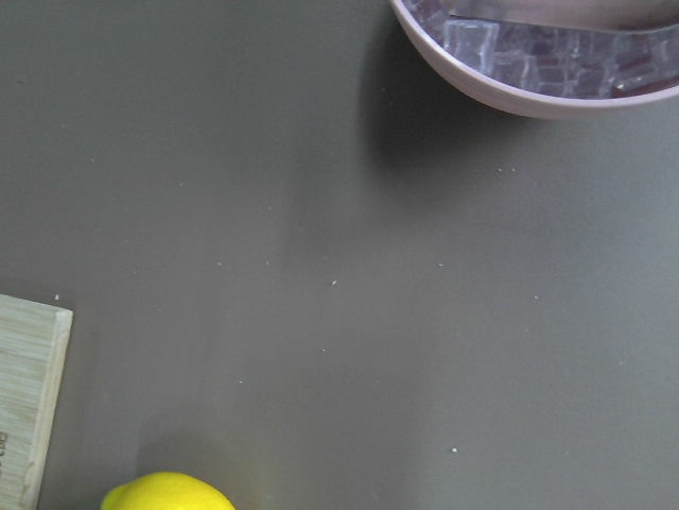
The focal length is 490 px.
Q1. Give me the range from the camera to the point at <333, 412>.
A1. About 31.1 cm from the camera.

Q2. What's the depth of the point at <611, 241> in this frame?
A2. I'd say 29.4 cm.

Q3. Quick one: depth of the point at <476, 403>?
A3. The point at <476, 403> sits about 30.0 cm away.

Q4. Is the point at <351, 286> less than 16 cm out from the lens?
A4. Nope.

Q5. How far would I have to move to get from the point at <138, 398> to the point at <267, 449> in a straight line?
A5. About 9.4 cm.

